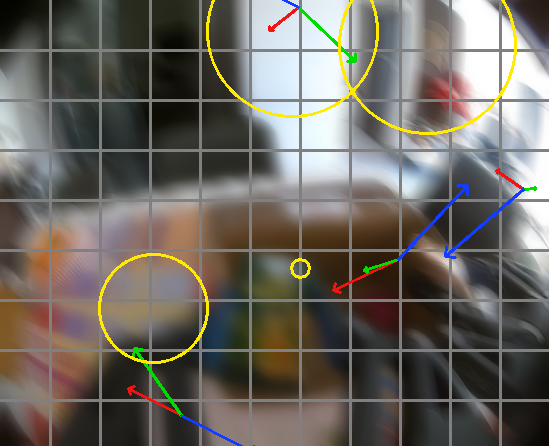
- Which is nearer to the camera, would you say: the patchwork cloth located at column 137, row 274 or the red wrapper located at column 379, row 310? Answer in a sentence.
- The nearer to the camera, of the patchwork cloth located at column 137, row 274 and the red wrapper located at column 379, row 310, is the red wrapper.
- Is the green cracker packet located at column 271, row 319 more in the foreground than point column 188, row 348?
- no
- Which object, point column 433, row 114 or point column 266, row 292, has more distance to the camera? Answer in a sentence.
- Of point column 433, row 114 and point column 266, row 292, the more remote from the camera is point column 433, row 114.
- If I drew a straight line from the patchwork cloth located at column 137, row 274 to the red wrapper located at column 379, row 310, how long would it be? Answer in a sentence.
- The distance of the patchwork cloth located at column 137, row 274 from the red wrapper located at column 379, row 310 is about 40.6 centimetres.
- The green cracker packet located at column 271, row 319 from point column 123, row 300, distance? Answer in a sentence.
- The vector from the green cracker packet located at column 271, row 319 to point column 123, row 300 has a length of 32.7 centimetres.
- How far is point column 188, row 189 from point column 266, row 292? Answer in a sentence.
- The real-world distance between point column 188, row 189 and point column 266, row 292 is approximately 46.1 centimetres.
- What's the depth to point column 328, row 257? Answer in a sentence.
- Point column 328, row 257 is at a depth of 24.1 centimetres.
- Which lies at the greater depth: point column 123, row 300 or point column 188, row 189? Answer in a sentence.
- In this photo, of point column 123, row 300 and point column 188, row 189, the more distant one is point column 188, row 189.
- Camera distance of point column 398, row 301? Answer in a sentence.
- Measured from the camera, point column 398, row 301 is 25.6 centimetres away.
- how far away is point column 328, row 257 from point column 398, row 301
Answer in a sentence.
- The distance of point column 398, row 301 from point column 328, row 257 is about 13.9 centimetres.
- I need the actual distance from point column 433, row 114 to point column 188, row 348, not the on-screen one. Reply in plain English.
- Straight-line distance, point column 433, row 114 to point column 188, row 348: 287.4 centimetres.
